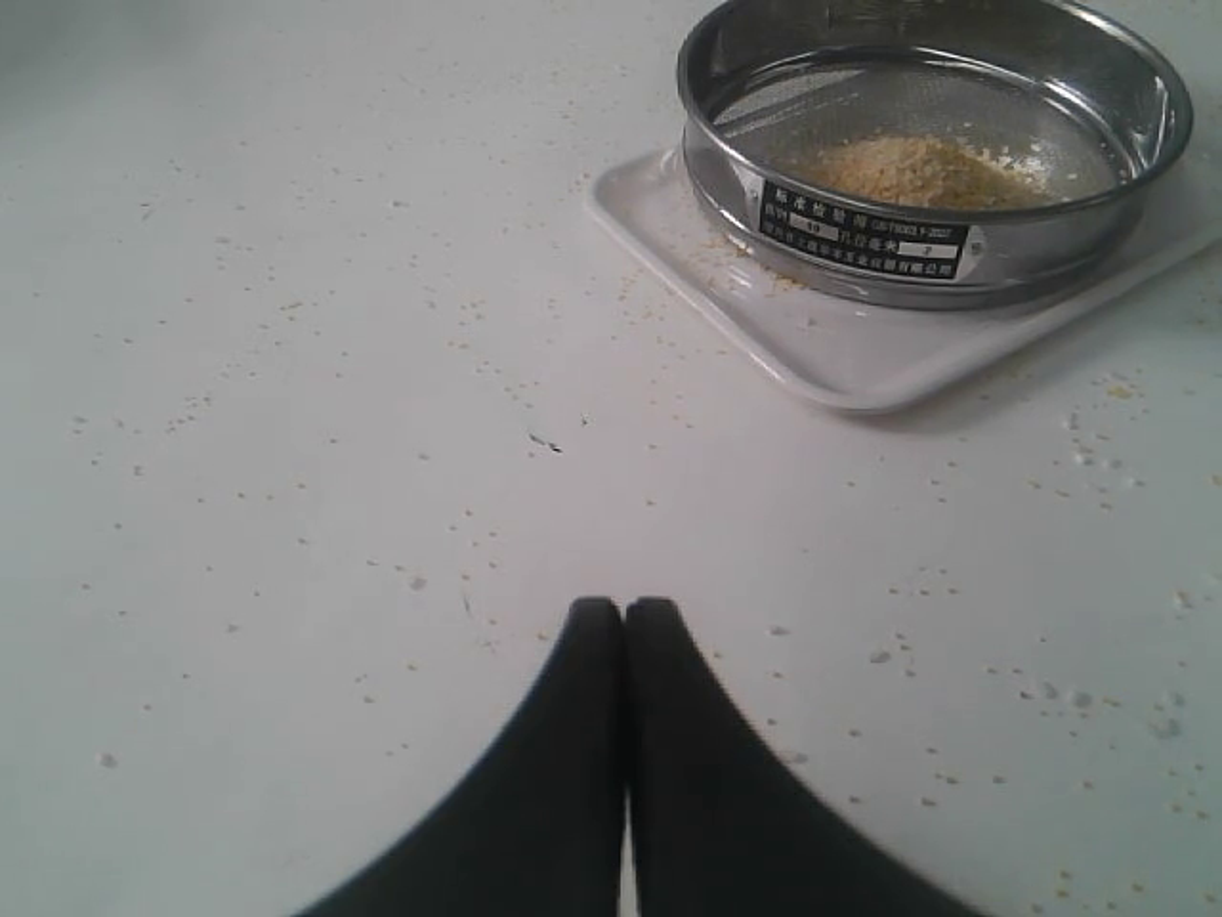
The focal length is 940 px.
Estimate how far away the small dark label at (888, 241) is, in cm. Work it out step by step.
Actual span ≈ 7.4 cm
Edges: (760, 213), (961, 258)
Apparent span = √((961 − 760)² + (258 − 213)²) = 206 px
Depth = focal length × actual span ÷ apparent span = 940 × 7.4 ÷ 206 = 33.8 cm
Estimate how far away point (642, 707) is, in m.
0.089
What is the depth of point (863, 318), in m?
0.359
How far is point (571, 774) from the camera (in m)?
0.077
